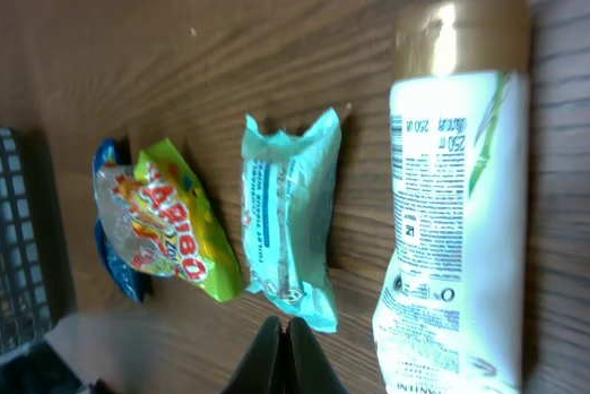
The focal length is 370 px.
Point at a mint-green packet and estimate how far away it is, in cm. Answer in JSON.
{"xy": [289, 162], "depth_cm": 19.2}
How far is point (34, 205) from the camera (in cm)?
57.6
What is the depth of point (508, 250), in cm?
13.9
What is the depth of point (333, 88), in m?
0.211
